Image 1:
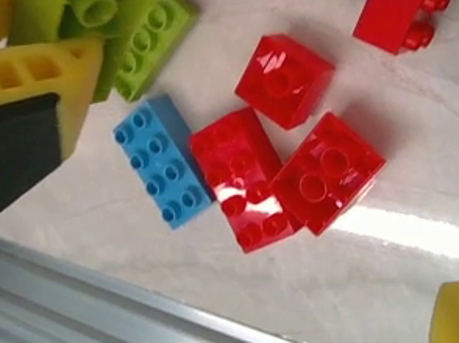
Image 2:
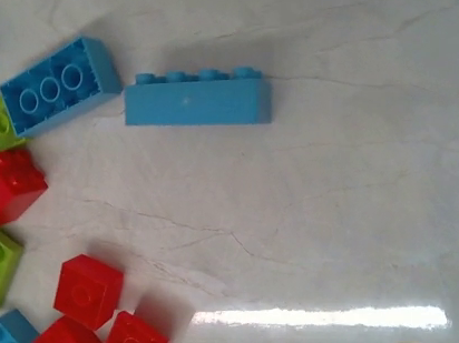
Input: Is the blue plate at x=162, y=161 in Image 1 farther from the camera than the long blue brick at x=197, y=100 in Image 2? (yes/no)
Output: yes
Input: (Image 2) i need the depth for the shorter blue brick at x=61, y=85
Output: 23.3 cm
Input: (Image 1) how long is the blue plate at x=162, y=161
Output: 6.3 cm
